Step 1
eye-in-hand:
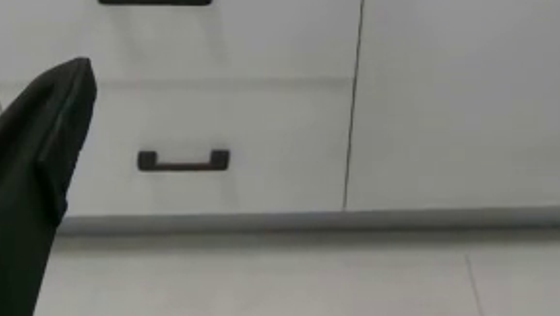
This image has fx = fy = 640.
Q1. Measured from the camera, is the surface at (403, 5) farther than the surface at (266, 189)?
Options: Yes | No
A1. No

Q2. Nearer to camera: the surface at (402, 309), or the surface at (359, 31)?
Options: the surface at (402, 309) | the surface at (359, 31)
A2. the surface at (359, 31)

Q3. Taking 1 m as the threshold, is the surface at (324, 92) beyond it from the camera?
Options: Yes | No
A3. No

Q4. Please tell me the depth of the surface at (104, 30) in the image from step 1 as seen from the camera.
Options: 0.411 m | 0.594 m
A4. 0.594 m

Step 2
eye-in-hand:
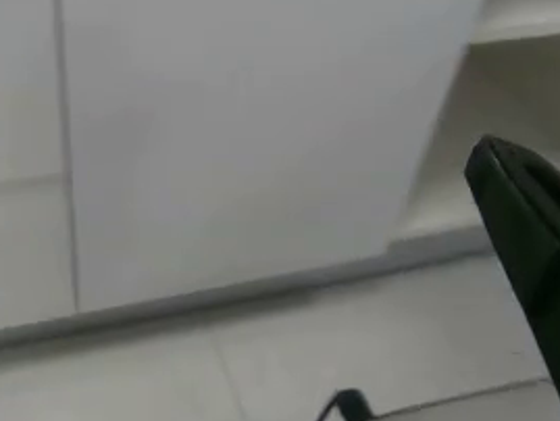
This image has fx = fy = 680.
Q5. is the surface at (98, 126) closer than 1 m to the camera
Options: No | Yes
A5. Yes

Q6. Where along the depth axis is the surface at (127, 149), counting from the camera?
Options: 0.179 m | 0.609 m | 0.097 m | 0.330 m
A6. 0.609 m

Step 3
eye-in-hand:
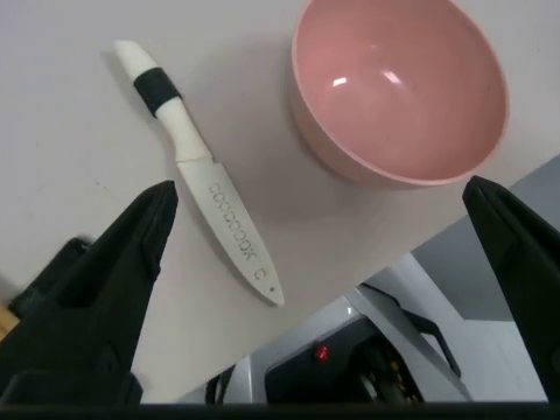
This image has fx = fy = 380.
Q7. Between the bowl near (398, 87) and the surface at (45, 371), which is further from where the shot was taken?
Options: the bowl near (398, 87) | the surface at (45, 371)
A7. the bowl near (398, 87)

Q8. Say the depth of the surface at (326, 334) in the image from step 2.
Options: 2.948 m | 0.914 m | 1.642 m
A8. 0.914 m

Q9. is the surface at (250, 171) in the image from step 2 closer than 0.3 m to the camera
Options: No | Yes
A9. No

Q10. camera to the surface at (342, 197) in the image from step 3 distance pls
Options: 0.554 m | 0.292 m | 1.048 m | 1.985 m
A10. 0.292 m

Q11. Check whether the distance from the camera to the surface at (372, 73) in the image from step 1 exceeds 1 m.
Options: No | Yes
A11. No

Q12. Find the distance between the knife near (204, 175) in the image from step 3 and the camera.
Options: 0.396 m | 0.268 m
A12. 0.268 m

